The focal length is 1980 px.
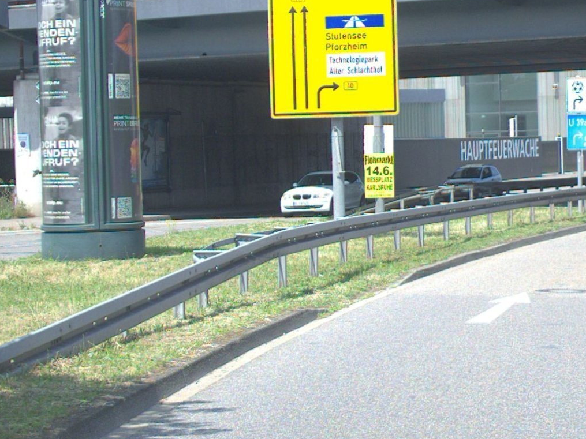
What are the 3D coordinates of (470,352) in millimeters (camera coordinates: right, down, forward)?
(1514, 1127, 16820)

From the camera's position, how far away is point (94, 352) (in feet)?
48.3

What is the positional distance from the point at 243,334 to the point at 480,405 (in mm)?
4152

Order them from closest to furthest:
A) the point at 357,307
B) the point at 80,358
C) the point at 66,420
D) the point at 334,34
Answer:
the point at 66,420 < the point at 80,358 < the point at 357,307 < the point at 334,34

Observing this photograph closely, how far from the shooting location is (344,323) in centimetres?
1986

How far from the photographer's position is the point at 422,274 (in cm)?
2715

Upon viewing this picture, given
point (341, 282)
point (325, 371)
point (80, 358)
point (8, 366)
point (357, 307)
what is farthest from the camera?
point (341, 282)

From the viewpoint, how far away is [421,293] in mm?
24509

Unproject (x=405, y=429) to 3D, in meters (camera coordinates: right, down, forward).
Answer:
(0.67, 1.24, 11.79)

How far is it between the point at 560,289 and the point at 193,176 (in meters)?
49.2

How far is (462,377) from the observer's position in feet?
48.3

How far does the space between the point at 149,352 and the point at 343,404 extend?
2375 mm

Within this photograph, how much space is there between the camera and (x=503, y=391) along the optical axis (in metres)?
13.9

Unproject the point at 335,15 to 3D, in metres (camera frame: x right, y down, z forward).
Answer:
(0.81, -3.82, 37.36)

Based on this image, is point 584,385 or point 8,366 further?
point 584,385

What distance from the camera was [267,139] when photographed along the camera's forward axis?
7961cm

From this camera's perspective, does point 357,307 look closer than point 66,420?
No

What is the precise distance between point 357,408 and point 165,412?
1267 millimetres

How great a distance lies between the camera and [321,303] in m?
20.9

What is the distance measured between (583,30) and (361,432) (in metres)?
45.5

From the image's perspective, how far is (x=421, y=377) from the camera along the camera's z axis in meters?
14.7

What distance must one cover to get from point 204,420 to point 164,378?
1009mm

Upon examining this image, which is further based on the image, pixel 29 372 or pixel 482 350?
pixel 482 350
